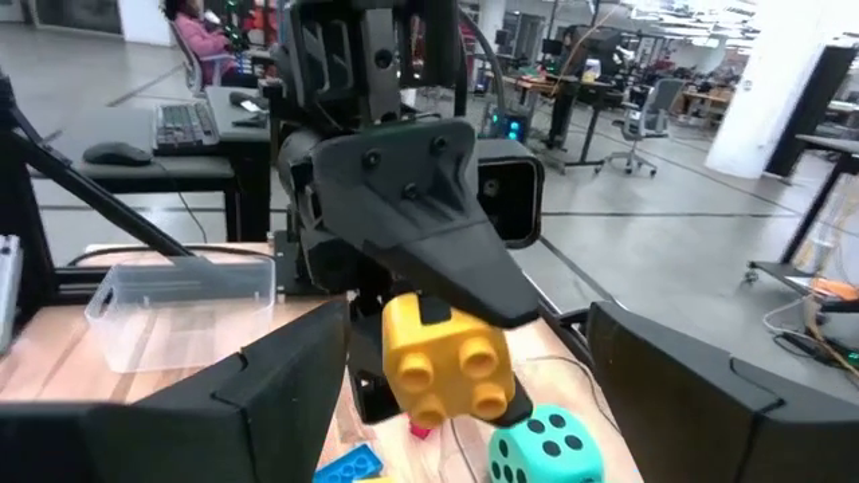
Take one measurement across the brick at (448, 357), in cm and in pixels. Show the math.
Physical size ≈ 3.2 cm
Endpoints: (383, 369), (508, 347)
Size in pixels = √((508 − 383)² + (369 − 347)²) = 127 px
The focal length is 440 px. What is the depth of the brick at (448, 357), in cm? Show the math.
Depth = focal length × physical size / size in pixels = 440 × 3.2 / 127 = 11.1 cm
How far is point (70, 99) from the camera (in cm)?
335.6
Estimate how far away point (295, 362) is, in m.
0.074
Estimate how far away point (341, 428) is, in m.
0.482
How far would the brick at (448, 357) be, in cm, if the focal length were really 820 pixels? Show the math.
Depth = focal length × physical size / size in pixels = 820 × 3.2 / 127 = 20.7 cm
